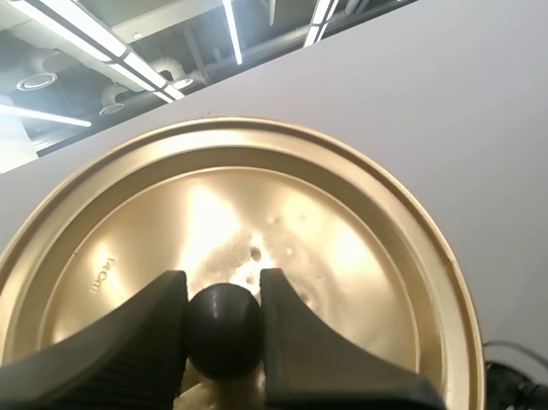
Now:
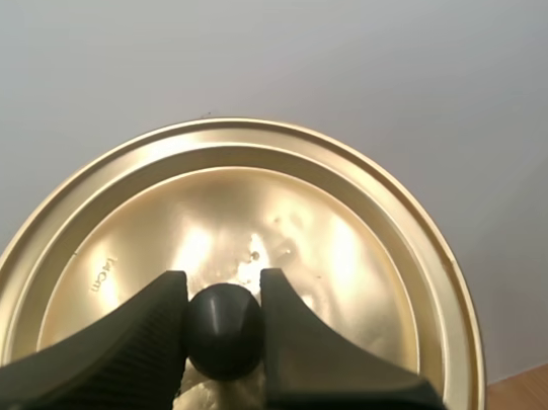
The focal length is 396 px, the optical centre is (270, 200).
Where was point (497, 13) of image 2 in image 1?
[482, 165]
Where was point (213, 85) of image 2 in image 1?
hidden
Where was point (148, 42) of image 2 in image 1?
hidden
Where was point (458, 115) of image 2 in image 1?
[460, 239]
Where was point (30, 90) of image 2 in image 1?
hidden
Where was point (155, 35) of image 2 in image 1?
hidden
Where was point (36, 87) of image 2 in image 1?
hidden
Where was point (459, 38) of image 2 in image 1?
[454, 182]
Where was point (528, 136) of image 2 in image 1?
[521, 256]
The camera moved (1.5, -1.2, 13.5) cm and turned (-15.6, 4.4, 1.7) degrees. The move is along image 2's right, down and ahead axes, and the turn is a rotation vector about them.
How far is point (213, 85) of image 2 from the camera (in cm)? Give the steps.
In image 1: hidden, so can't triangulate
Depth: about 42.9 cm
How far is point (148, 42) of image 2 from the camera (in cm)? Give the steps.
In image 1: hidden, so can't triangulate
Depth: about 40.8 cm
